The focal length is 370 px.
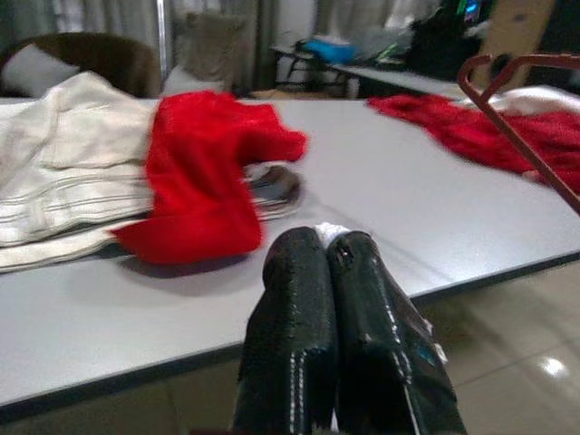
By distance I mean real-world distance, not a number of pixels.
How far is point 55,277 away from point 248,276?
0.465 feet

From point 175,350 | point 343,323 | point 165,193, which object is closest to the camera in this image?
point 343,323

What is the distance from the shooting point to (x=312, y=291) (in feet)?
0.225

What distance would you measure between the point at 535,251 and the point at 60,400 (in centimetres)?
40.7

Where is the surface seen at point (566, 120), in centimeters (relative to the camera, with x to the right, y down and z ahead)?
(49.6, -18.4, 67.4)

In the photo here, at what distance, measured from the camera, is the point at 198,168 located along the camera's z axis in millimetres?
319

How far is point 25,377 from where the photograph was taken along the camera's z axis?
0.671ft

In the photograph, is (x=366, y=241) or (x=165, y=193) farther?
(x=165, y=193)

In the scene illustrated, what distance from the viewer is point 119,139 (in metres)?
0.442

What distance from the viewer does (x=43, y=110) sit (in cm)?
45.0

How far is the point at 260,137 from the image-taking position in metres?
0.363

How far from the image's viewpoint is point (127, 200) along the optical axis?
339 millimetres

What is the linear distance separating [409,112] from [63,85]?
0.674 meters

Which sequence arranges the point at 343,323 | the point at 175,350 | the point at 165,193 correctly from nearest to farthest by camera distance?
1. the point at 343,323
2. the point at 175,350
3. the point at 165,193

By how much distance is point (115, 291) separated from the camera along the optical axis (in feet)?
0.871

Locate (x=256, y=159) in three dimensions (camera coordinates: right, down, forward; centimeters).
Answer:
(-3.8, -6.2, 38.1)

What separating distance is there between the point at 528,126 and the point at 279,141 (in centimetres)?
49.7

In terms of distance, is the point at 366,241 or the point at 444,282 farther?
the point at 444,282

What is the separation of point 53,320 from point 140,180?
0.550 ft

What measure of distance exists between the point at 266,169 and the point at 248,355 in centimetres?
32.5

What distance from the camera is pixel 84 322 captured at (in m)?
0.239

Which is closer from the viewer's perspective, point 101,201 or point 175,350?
point 175,350

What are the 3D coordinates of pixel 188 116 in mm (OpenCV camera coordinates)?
(-118, -117, 414)
